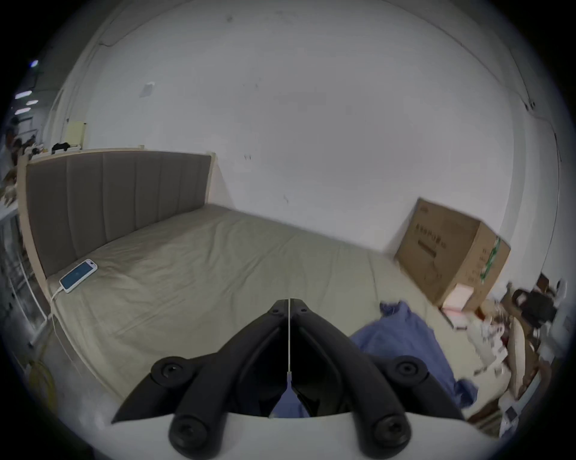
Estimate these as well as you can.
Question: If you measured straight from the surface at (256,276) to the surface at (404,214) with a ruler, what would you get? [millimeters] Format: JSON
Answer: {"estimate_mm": 1122}

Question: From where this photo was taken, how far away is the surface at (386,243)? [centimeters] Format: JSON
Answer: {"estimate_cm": 115.3}

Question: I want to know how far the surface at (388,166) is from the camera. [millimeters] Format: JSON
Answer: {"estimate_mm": 982}

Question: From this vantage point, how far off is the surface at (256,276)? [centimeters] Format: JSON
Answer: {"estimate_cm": 56.7}

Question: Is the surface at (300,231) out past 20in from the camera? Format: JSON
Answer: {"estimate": true}

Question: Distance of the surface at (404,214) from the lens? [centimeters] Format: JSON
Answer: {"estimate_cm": 107.0}

